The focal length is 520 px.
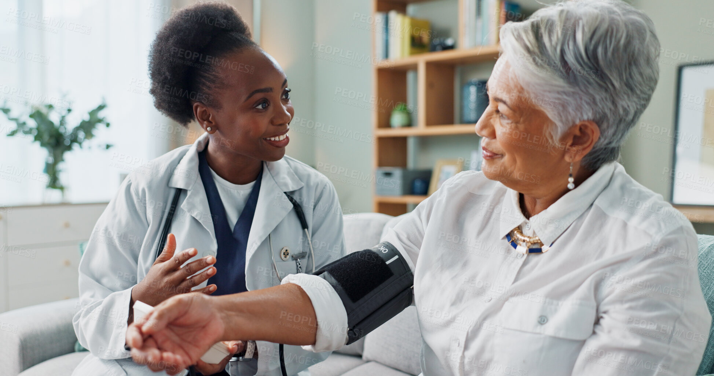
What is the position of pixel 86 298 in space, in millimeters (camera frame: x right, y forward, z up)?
(-664, 1283, -272)

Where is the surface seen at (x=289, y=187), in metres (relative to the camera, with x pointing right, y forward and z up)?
(-0.19, 1.45, 0.00)

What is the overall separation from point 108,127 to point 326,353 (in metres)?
2.46

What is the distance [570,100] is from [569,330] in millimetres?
404

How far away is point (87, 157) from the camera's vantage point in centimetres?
350

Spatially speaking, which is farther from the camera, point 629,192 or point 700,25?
point 700,25

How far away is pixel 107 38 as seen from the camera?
138 inches

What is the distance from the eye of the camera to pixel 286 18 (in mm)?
4371

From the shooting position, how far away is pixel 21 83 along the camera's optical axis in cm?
321

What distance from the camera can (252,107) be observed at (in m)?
1.39

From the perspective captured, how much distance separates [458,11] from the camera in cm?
355

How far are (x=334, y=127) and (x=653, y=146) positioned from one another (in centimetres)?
242

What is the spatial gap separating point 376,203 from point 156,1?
2.11 m

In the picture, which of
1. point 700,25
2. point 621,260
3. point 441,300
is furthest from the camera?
point 700,25

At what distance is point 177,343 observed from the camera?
0.80 metres

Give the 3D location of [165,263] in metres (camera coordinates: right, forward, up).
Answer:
(-0.41, 1.12, -0.16)

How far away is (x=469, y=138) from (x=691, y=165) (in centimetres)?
130

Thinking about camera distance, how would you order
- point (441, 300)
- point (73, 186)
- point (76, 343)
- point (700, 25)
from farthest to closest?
1. point (73, 186)
2. point (700, 25)
3. point (76, 343)
4. point (441, 300)

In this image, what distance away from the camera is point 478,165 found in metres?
3.19

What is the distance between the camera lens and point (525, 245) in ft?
3.35

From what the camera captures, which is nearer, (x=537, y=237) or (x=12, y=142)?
(x=537, y=237)

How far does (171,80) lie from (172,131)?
2449 mm

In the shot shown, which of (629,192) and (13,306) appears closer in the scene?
(629,192)
